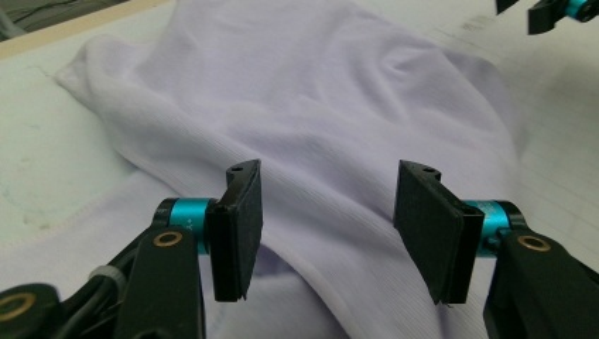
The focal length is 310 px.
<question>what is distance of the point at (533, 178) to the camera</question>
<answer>8.8 inches</answer>
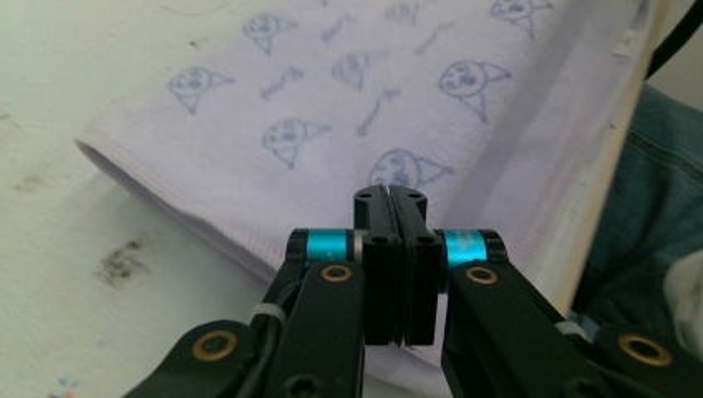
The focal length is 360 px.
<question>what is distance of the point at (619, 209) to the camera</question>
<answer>13.2 inches</answer>
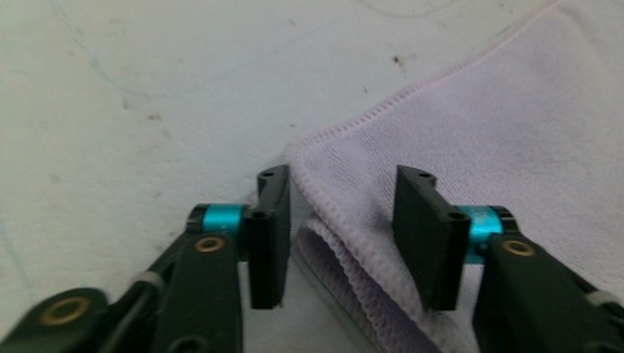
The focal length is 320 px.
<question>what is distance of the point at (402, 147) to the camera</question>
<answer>4.6 inches</answer>
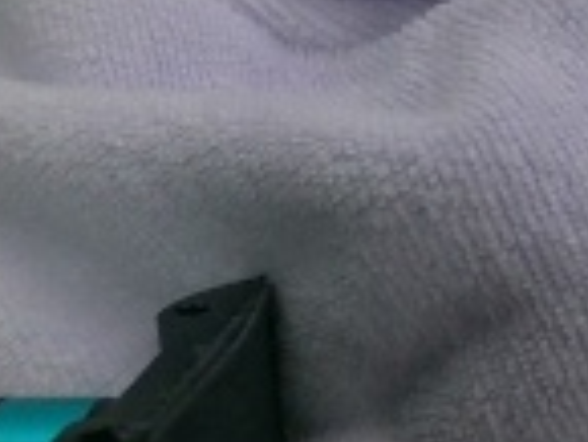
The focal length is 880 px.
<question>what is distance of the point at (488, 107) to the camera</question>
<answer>3.2 inches</answer>
